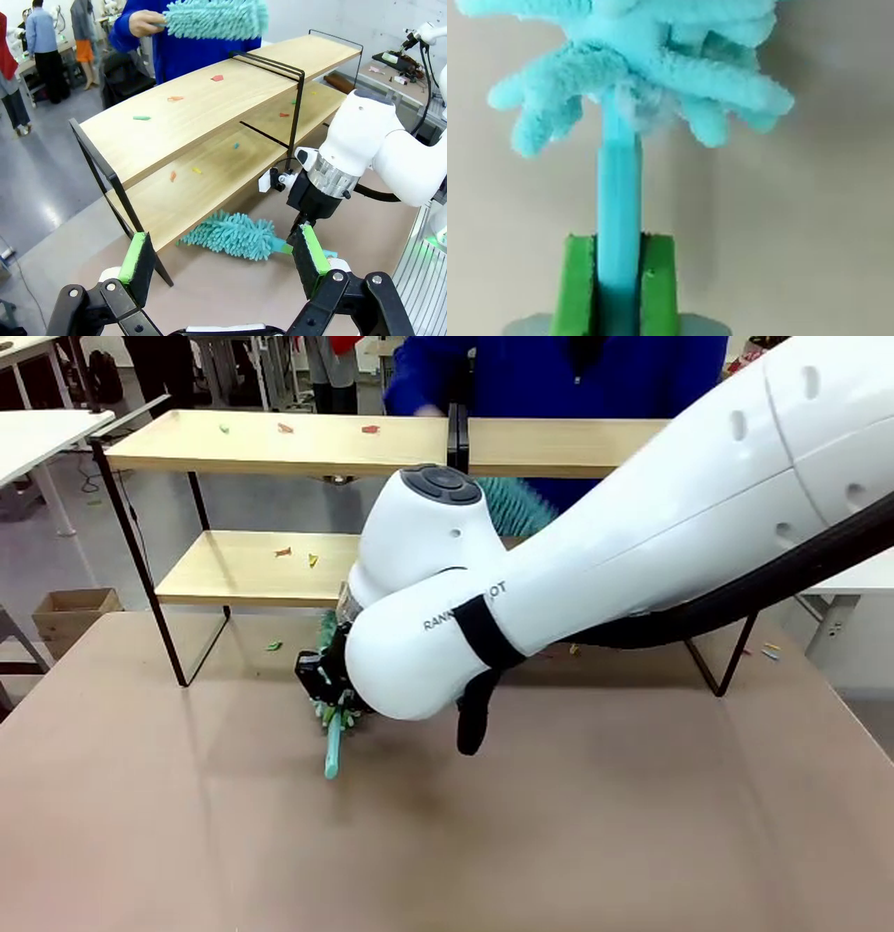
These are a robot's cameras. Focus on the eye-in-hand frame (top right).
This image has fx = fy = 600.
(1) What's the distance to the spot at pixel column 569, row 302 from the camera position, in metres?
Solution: 0.122m
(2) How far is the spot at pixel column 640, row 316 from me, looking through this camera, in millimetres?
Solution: 128mm
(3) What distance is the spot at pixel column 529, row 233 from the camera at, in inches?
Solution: 9.4in
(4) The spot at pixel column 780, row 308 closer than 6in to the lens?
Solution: No
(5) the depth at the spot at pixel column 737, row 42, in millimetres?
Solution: 120mm
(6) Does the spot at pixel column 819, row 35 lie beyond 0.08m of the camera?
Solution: Yes
